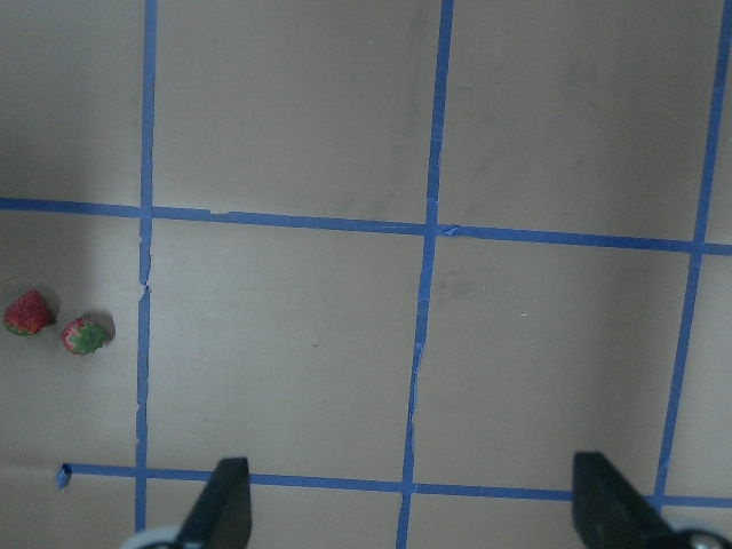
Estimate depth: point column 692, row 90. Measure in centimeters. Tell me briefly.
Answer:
It's roughly 44.5 centimetres from the lens.
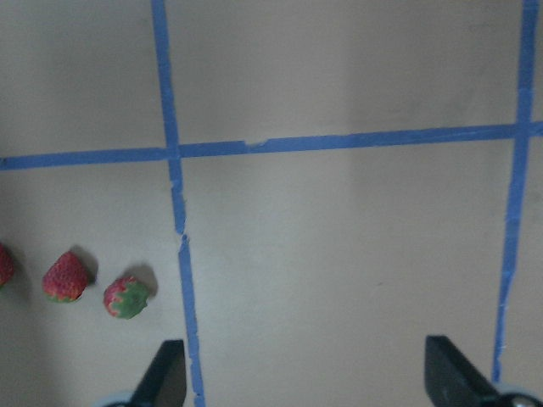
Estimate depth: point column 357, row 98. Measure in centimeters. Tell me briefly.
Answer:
It's roughly 26.9 centimetres from the lens.
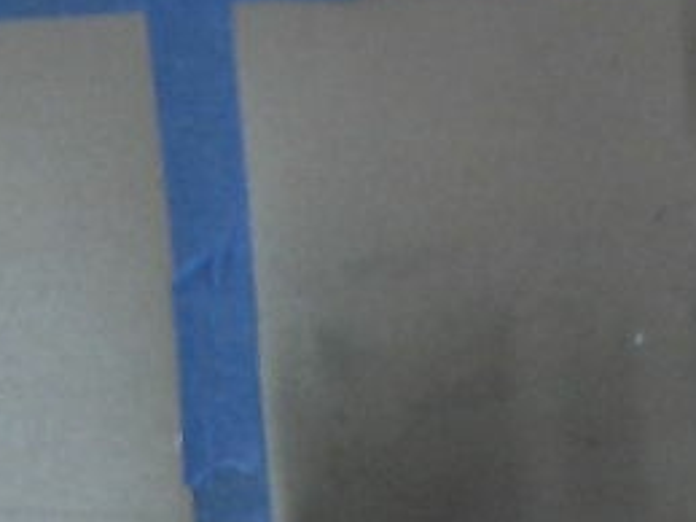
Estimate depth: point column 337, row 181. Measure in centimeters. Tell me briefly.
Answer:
It's roughly 15.1 centimetres from the lens.
